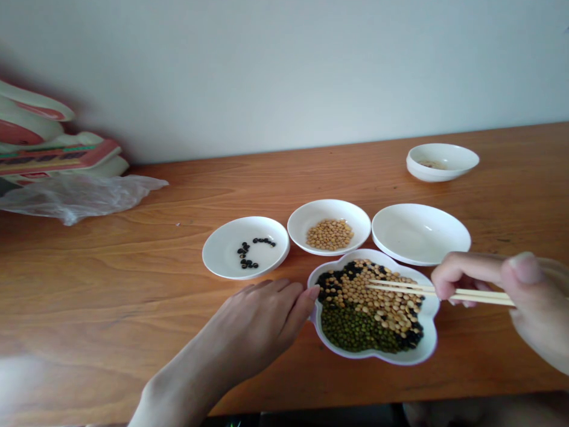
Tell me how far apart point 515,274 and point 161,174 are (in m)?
0.658

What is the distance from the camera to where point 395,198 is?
0.334 metres

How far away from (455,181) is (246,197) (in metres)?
0.435

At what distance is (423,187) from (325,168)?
0.712 feet

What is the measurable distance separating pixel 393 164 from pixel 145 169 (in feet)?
2.176

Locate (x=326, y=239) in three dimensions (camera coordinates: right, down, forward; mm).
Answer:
(67, 54, 290)

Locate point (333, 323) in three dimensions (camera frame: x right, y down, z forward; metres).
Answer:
(0.055, 0.163, 0.202)

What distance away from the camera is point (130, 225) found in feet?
1.368

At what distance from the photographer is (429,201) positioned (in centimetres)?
31.6

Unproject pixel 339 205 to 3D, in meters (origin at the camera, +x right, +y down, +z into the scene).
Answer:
(0.087, -0.017, 0.288)

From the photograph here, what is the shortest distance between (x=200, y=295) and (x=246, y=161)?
418mm

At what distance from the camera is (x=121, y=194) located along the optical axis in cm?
44.2

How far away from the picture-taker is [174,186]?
487 mm

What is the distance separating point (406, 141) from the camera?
1.614 feet

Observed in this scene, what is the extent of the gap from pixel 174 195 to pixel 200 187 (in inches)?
2.36

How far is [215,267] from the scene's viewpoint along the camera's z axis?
26.8cm

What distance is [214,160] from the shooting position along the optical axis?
1.817ft

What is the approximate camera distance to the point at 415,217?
24.9 cm
